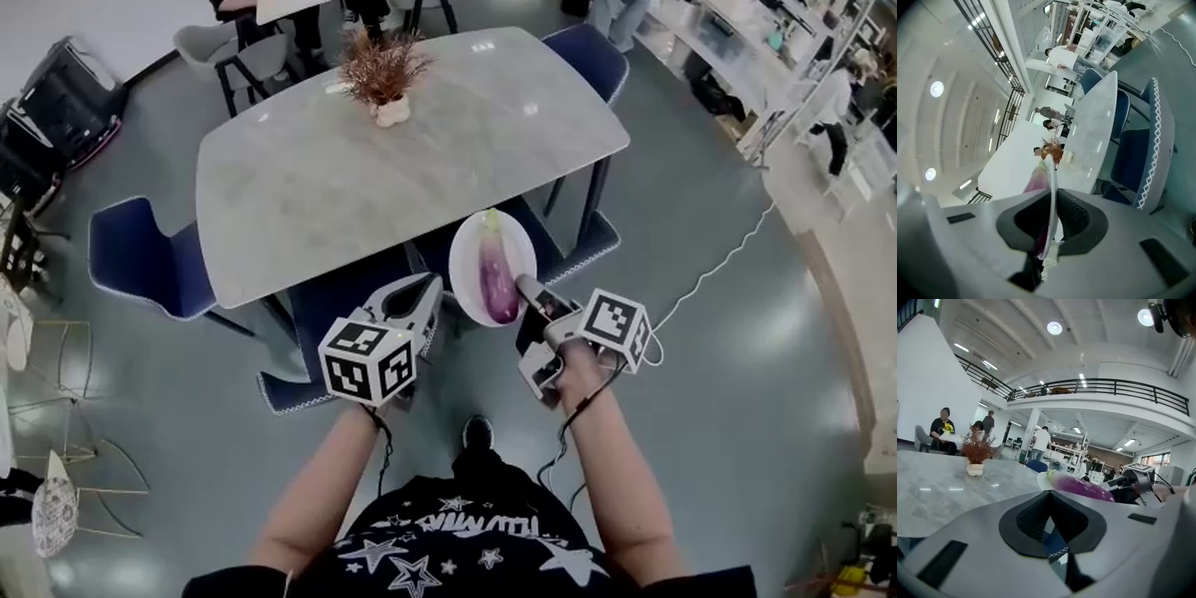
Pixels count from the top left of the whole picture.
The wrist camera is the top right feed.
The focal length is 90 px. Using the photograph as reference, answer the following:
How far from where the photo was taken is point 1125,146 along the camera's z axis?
50.4 centimetres

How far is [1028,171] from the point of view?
383.7 cm

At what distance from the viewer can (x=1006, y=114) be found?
5248 mm

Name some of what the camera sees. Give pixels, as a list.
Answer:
- eggplant (1035,178)
- thin plate (1052,192)

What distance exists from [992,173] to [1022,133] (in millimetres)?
2460

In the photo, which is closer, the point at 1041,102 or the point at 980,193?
the point at 980,193

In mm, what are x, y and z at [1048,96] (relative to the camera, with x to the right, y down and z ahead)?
(42, -3570, 5451)

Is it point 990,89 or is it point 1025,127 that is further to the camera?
point 990,89

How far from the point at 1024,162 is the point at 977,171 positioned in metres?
5.23

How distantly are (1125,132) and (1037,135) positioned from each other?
311.8cm

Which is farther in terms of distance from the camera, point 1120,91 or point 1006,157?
point 1006,157

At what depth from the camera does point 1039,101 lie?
5.51m

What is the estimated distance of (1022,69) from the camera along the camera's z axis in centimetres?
248.8

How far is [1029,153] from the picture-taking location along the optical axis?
3.65m

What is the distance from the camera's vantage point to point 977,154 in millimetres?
6639

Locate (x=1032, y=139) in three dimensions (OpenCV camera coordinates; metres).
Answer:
(-0.551, -0.383, 3.521)

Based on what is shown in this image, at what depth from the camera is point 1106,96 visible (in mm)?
369

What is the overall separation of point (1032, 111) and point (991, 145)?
17.297ft
